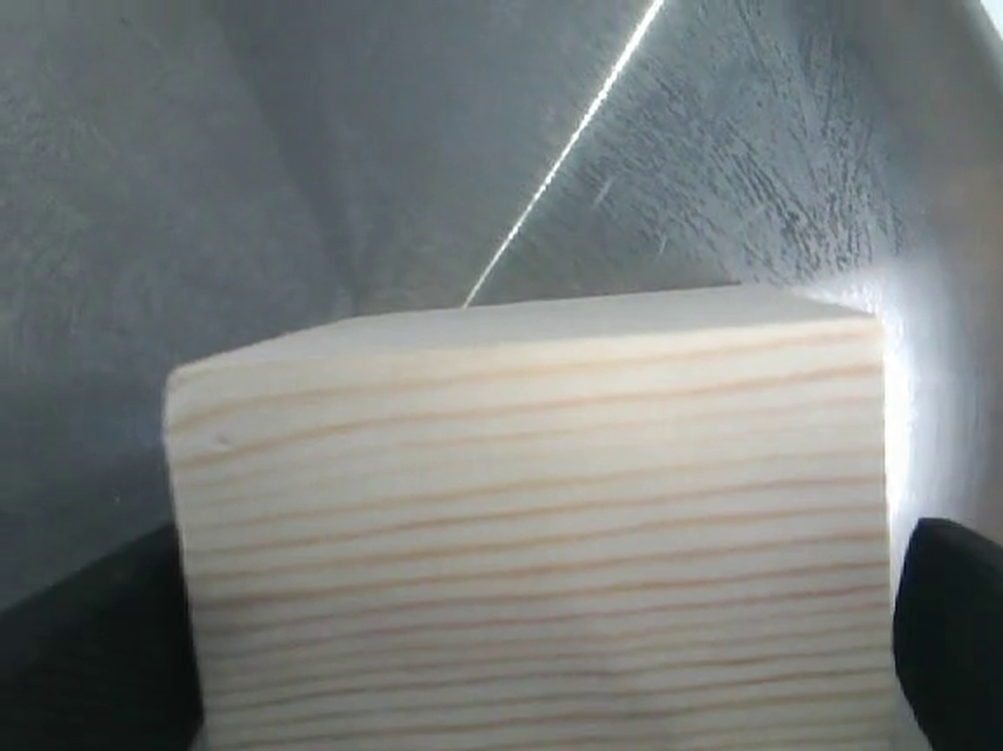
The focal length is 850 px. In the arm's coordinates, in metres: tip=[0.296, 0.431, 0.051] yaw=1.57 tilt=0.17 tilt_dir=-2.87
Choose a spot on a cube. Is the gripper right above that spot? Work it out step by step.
Cube: at (541, 593)
Going straight down, the gripper lands at: (566, 622)
Offset right in the image ≈ -0.003 m
Offset up in the image ≈ 0.018 m
Image right, in the arm's axes = (cos(yaw), sin(yaw)) = (cos(1.57), sin(1.57)) = (0.001, 1.000)
Image up, in the arm's axes = (-sin(yaw), cos(yaw)) = (-1.000, 0.001)
Move = offset right × image right + offset up × image up = -0.003 × (0.001, 1.000) + 0.018 × (-1.000, 0.001) = (-0.018, -0.003) m
Goal = tip + move = (0.296, 0.431) + (-0.018, -0.003) = (0.278, 0.428) m
Length of the move = √((-0.018)² + (-0.003)²) = 0.018 m
Lined up (within 0.02 m)? 0.018 < 0.02, so yes
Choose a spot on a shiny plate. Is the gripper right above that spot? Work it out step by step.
Shiny plate: at (263, 174)
Going straight down, the gripper lands at: (566, 622)
Offset right in the image ≈ -0.062 m
Offset up in the image ≈ 0.062 m
Image right, in the arm's axes = (cos(yaw), sin(yaw)) = (cos(1.57), sin(1.57)) = (0.001, 1.000)
Image up, in the arm's axes = (-sin(yaw), cos(yaw)) = (-1.000, 0.001)
Move = offset right × image right + offset up × image up = -0.062 × (0.001, 1.000) + 0.062 × (-1.000, 0.001) = (-0.062, -0.062) m
Goal = tip + move = (0.296, 0.431) + (-0.062, -0.062) = (0.234, 0.369) m
Length of the move = √((-0.062)² + (-0.062)²) = 0.088 m
Lined up (within 0.02 m)? 0.088 ≥ 0.02, so no
